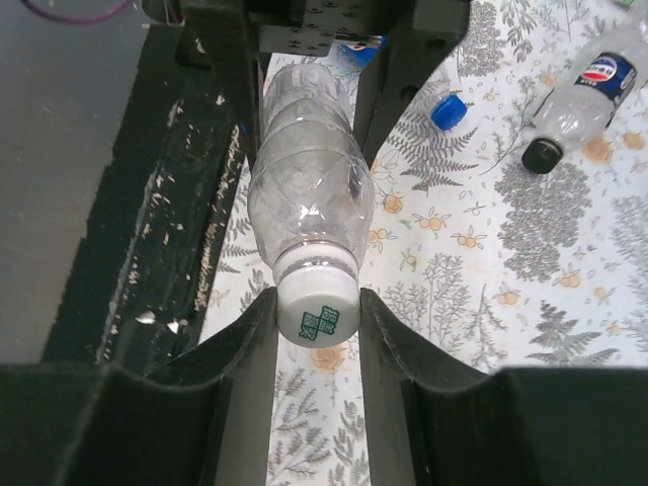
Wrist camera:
Query: Set the gripper width for the dark cap at (543, 156): how wide is it? No need to be exact.
Result: 3 centimetres
Query: Which of the blue-labelled bottle or the bottle cap at (318, 314) is the shorter distance from the camera?
Result: the bottle cap
Query: depth from camera for the loose blue cap at (447, 109)
No need to be exact.
Result: 36 centimetres
